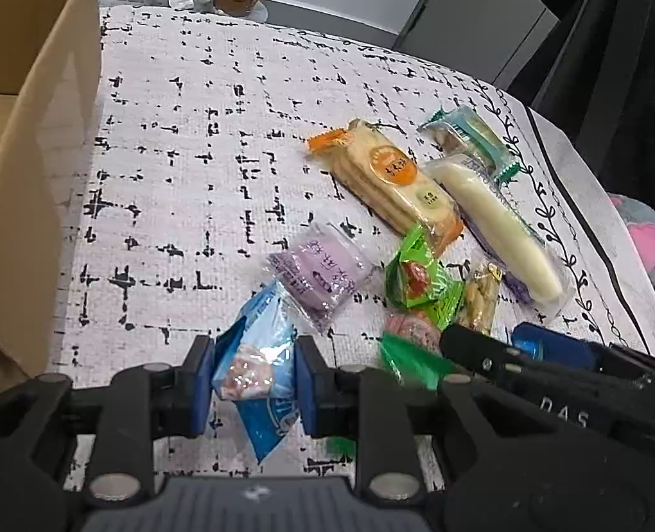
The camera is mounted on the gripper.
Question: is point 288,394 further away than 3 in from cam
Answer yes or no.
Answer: Yes

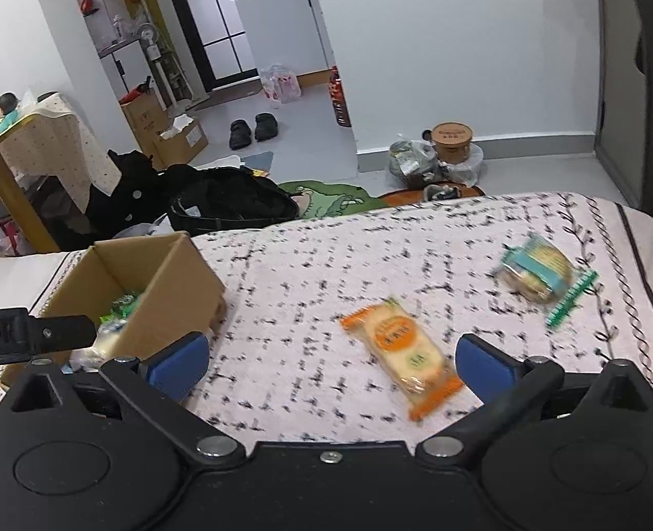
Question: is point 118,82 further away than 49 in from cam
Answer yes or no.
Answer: Yes

